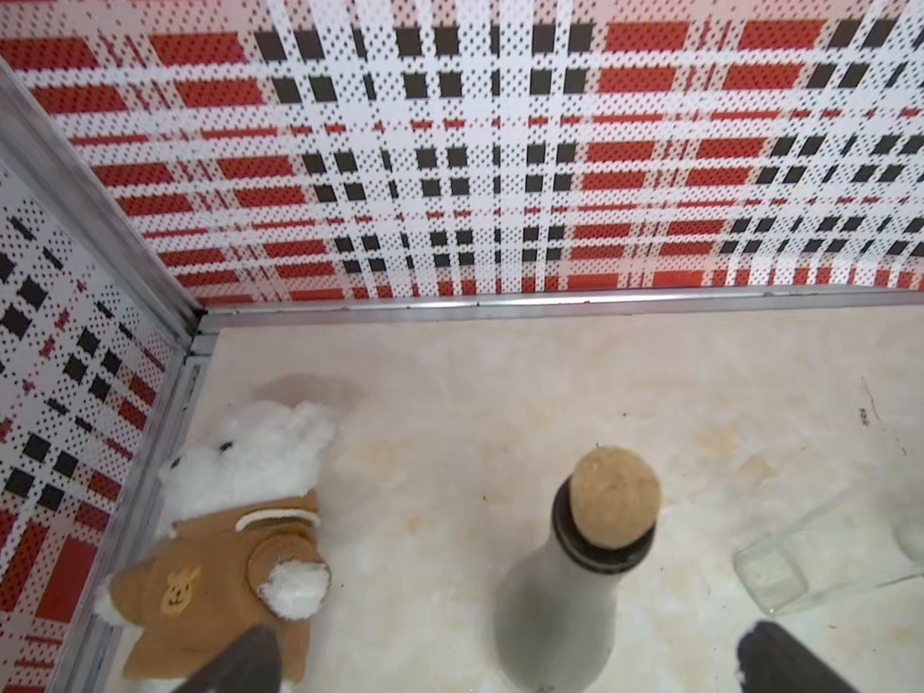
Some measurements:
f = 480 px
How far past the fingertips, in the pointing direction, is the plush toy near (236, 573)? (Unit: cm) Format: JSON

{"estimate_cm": 18.2}

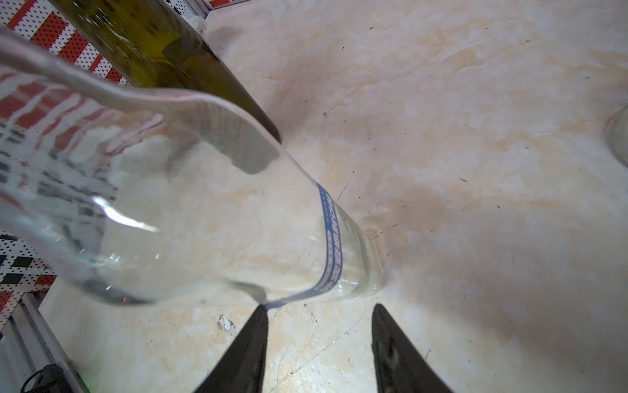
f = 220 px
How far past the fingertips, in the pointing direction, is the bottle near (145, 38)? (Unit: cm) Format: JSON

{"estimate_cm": 13.4}

